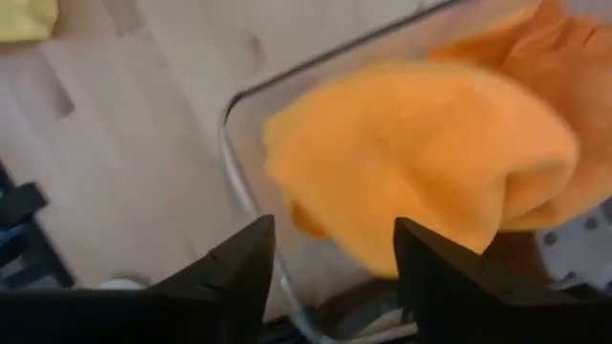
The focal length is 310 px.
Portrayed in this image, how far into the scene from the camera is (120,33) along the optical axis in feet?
0.818

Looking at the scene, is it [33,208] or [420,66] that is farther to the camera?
[33,208]

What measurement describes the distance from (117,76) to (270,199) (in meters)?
0.163

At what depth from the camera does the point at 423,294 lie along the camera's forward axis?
8.5 cm

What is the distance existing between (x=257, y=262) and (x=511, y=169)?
127mm

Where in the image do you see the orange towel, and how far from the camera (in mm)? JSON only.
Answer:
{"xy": [420, 152], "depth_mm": 149}

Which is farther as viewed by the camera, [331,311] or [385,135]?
[331,311]

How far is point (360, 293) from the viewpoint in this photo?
26.4cm

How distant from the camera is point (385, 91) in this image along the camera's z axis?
0.147m

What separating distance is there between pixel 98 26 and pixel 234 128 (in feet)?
0.452

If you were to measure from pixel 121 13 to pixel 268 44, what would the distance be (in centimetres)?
12.2

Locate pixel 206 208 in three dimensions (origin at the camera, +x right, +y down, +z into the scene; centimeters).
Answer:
(-8.8, 3.0, 26.9)

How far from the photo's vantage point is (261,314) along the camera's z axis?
0.287 feet

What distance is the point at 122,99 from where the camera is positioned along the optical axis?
259 millimetres

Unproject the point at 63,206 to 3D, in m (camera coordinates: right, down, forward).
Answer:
(-0.223, 0.030, 0.280)

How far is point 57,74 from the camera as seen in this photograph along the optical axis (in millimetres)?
259

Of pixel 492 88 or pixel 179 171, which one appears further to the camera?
pixel 179 171

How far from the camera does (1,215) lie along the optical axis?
27.7cm
